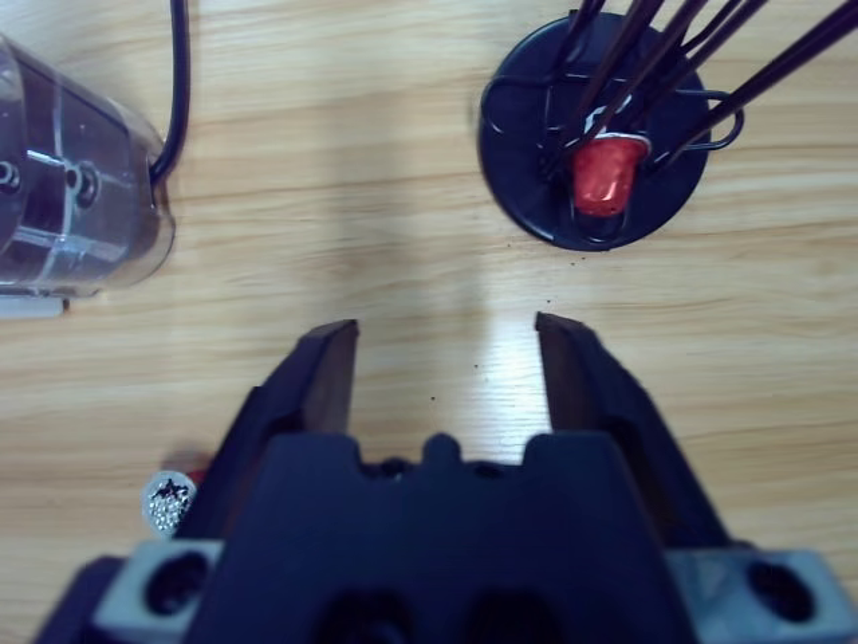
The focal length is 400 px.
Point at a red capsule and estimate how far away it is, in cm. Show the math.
Location: (605, 177)
Endpoints: (573, 160), (633, 184)
Span in pixels = sqrt((633 - 573)^2 + (184 - 160)^2) = 65 px
True span: about 2.6 cm
Depth = focal length * true span / span in pixels = 400 * 2.6 / 65 = 16.0 cm
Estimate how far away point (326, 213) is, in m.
0.205
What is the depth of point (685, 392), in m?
0.208
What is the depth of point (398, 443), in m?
0.214
